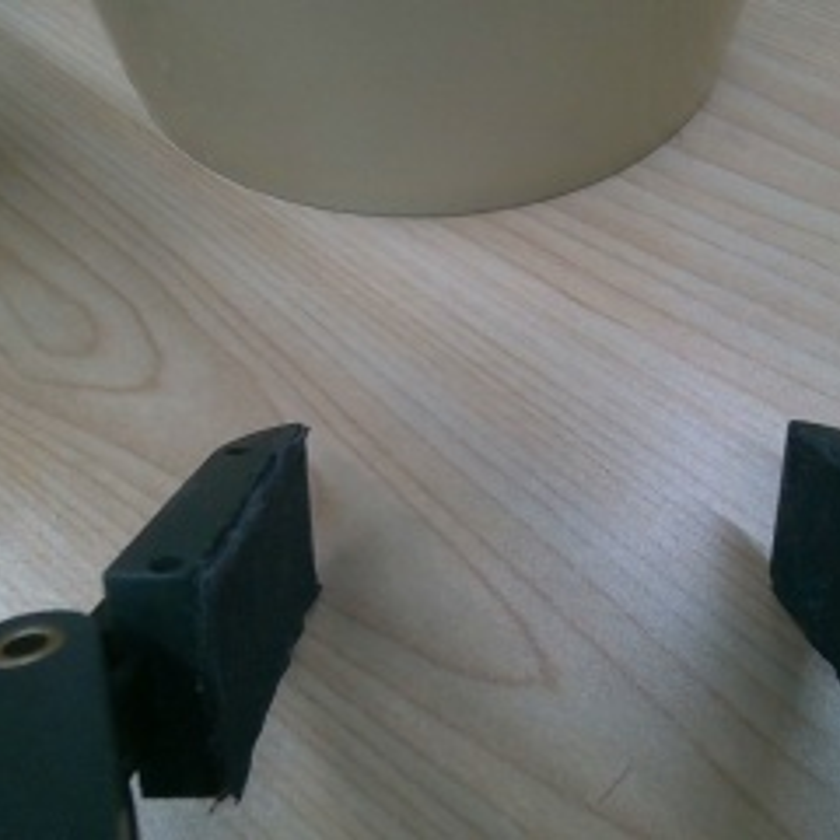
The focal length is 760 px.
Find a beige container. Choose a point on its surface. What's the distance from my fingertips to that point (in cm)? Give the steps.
Where the fingertips would meet: pixel (542, 463), depth: about 11.2 cm
Beige container: pixel (372, 106), depth: about 12.0 cm
Ahead = object depth - fingertip depth = 12.0 - 11.2 = 0.8 cm
Right of the fingertips: about -2.6 cm
Down from the fingertips: about -5.6 cm
Distance = sqrt(ahead^2 + right^2 + down^2) = sqrt(0.8^2 + (-2.6)^2 + (-5.6)^2) = 6.2 cm
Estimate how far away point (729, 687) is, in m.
0.098
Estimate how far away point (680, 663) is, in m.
0.100
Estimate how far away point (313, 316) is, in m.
0.129
